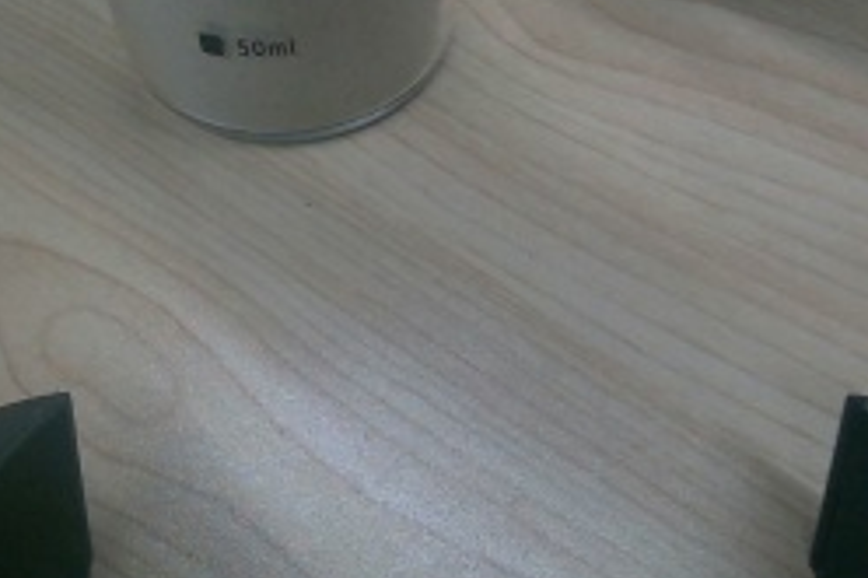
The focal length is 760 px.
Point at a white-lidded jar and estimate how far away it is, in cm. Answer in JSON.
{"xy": [285, 43], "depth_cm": 11.1}
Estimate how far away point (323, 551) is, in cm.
9.5
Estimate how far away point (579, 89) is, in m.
0.133
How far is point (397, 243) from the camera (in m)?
0.118
